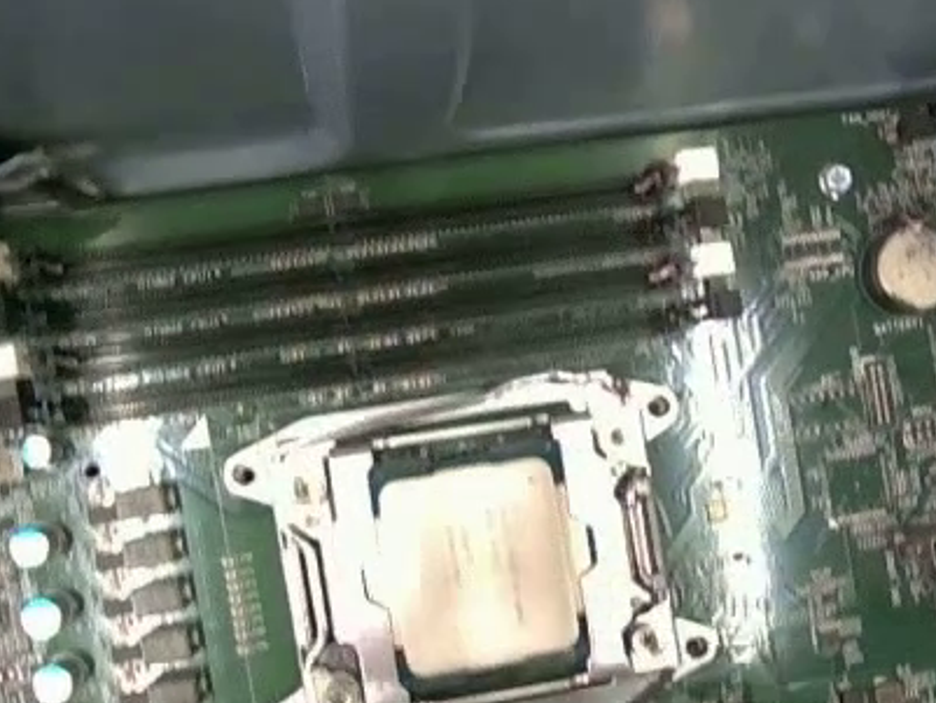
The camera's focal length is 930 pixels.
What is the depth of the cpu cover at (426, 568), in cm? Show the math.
Physical size ≈ 8.3 cm
Edge pixels: (287, 594), (659, 526)
Apparent size = √((659 − 287)² + (594 − 526)²) = 378 px
Distance = focal length × physical size ÷ apparent size = 930 × 8.3 ÷ 378 = 20.4 cm
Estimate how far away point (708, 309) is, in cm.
20.0
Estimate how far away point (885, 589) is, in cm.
22.0
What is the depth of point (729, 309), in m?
0.198
